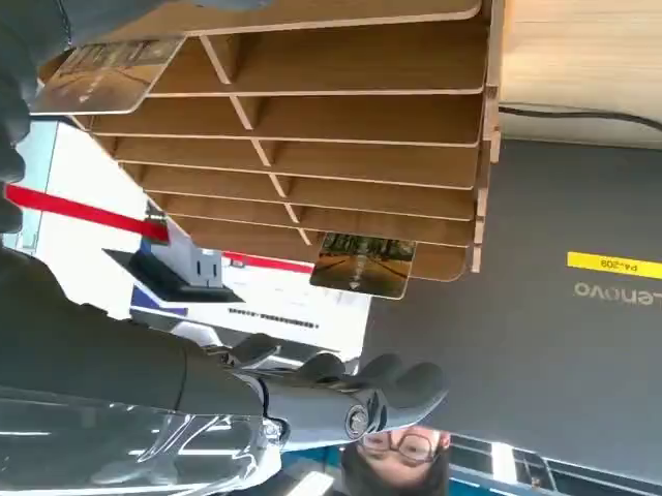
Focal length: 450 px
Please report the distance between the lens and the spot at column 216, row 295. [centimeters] 150.9
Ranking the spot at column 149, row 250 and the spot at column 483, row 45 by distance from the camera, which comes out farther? spot at column 149, row 250
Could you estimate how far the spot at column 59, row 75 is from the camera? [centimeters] 17.5
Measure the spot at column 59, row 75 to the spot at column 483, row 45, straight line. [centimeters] 16.1
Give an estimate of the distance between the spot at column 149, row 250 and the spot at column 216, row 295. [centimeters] 26.2
